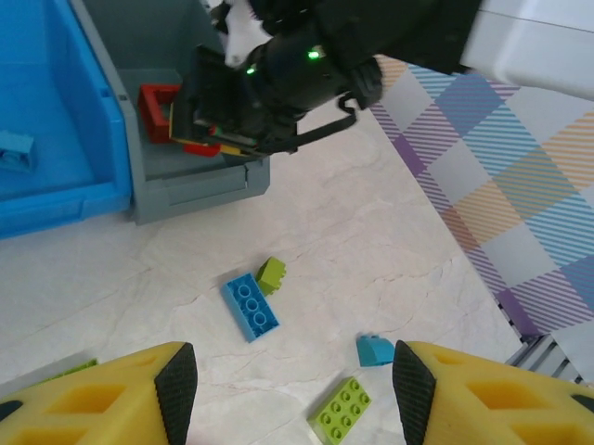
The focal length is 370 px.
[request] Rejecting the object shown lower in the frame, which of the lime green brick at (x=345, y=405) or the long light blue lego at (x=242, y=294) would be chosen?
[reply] the long light blue lego
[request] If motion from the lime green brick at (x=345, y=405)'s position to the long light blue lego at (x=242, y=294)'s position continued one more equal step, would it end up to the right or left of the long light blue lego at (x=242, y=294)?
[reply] left
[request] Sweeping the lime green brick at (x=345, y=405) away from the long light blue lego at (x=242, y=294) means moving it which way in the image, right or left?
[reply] right
